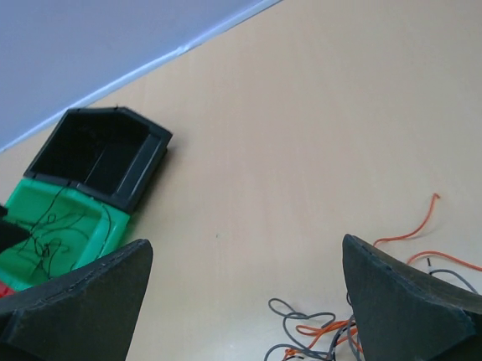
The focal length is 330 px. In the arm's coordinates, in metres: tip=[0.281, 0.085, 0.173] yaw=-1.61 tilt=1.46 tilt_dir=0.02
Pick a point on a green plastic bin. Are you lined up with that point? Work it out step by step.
Green plastic bin: at (75, 229)
Going straight down, the gripper lands at: (338, 320)
Offset right in the picture ≈ -0.354 m
Offset up in the picture ≈ 0.160 m
Picture right, in the arm's axes = (cos(yaw), sin(yaw)) = (cos(-1.61), sin(-1.61)) = (-0.039, -0.999)
Picture up, in the arm's axes = (-sin(yaw), cos(yaw)) = (0.999, -0.039)
Move = offset right × picture right + offset up × picture up = -0.354 × (-0.039, -0.999) + 0.160 × (0.999, -0.039) = (0.174, 0.347) m
Target = tip + move = (0.281, 0.085) + (0.174, 0.347) = (0.455, 0.432) m
Distance to move = √(0.174² + 0.347²) = 0.388 m
Lined up (within 0.02 m)? 0.388 ≥ 0.02, so no
